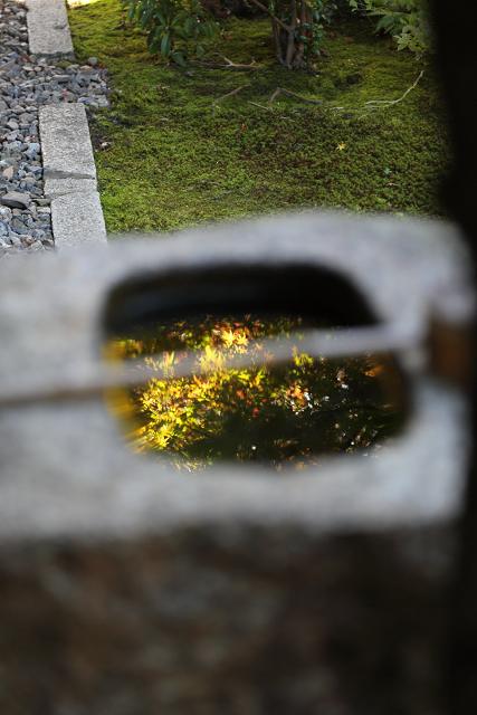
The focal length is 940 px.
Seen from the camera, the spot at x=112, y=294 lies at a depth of 2.3 meters.
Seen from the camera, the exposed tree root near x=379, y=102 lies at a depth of 4.4 meters.
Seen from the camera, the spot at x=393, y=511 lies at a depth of 2.1 meters.
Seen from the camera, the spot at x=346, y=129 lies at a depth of 4.2 meters.
